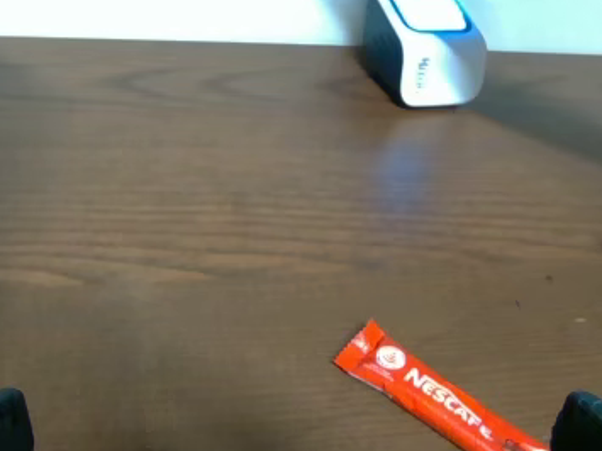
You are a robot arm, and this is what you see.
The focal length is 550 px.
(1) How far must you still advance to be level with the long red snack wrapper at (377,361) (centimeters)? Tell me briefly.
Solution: About 15.0 centimetres along the axis.
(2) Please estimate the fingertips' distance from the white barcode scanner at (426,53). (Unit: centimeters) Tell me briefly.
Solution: Roughly 44.8 centimetres.
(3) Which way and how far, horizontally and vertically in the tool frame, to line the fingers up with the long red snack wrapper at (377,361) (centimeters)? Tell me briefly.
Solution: The gripper should go 4.5 centimetres right and 11.2 centimetres down.
